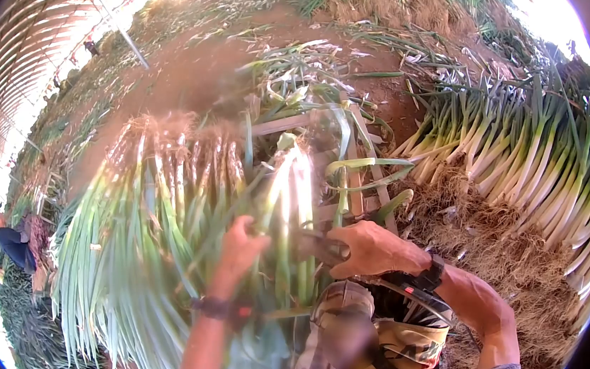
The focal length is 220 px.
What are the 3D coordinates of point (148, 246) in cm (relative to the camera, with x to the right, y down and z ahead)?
(-36.4, 15.6, 44.2)

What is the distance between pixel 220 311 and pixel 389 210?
1.513 feet

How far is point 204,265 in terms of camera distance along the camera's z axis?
1.484 feet

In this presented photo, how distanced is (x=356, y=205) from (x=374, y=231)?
0.824 ft

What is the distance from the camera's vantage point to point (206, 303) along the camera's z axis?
29.8 cm

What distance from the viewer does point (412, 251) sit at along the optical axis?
0.897ft

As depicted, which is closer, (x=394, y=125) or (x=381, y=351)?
(x=381, y=351)

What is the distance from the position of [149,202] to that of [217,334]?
0.381 meters

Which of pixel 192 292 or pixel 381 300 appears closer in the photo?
pixel 192 292

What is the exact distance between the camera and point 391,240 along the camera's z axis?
29.5cm

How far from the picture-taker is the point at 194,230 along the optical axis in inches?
20.95

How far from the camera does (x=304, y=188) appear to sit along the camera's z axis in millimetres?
581

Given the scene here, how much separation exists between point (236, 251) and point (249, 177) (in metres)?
0.325

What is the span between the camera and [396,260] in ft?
0.916

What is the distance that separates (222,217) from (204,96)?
0.993 m

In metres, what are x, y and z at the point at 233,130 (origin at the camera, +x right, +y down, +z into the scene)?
(-0.211, -0.186, 0.714)

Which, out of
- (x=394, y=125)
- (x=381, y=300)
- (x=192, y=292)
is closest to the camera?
(x=192, y=292)

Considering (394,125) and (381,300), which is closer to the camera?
(381,300)

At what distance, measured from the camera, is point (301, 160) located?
611 mm

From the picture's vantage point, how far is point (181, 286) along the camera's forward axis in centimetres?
42.5

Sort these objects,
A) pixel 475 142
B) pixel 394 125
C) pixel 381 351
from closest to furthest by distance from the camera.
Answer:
pixel 381 351
pixel 475 142
pixel 394 125

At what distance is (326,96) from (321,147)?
0.287 meters

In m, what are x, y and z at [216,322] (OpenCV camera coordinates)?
(-0.124, 0.220, 0.282)
